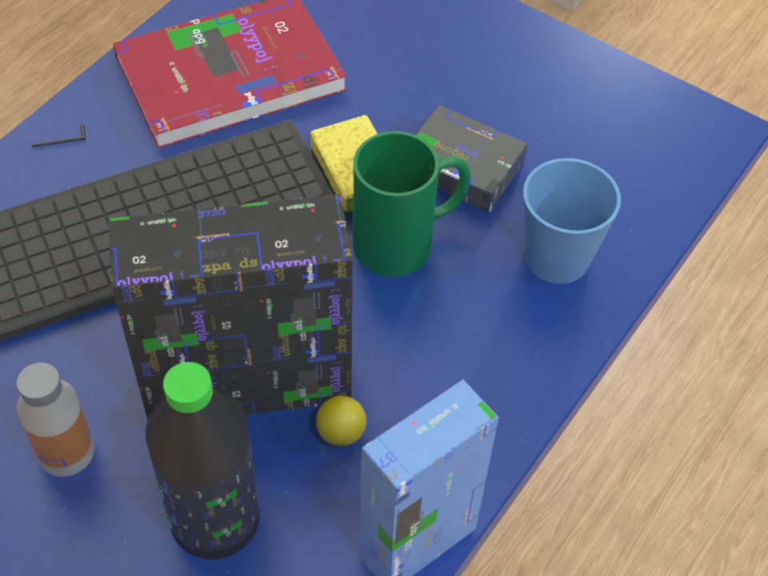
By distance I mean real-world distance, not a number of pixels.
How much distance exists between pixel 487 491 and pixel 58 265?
418mm

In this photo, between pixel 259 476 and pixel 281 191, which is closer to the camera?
pixel 259 476

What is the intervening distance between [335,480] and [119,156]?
39.6 cm

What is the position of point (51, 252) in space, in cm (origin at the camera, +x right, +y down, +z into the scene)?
(-29.0, -3.1, 107.2)

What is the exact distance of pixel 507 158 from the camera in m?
1.135

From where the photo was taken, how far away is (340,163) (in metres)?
1.125

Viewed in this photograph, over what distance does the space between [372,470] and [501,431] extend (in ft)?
0.747

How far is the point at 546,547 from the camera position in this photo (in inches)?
64.16

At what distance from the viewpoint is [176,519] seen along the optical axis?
887mm

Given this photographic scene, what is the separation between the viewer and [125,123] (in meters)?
1.184

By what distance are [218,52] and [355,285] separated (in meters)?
0.302

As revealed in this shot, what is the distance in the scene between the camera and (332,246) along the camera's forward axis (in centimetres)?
85.8

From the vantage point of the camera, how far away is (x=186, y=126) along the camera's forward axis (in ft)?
3.814

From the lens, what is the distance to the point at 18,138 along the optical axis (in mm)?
1170

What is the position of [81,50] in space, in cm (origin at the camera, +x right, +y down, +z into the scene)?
(-52.9, -41.6, 214.6)

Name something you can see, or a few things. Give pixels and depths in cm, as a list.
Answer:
- hex key (62, 140): 116.6 cm
- box (239, 299): 86.9 cm

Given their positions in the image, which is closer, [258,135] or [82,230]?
[82,230]

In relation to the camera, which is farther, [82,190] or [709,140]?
[709,140]
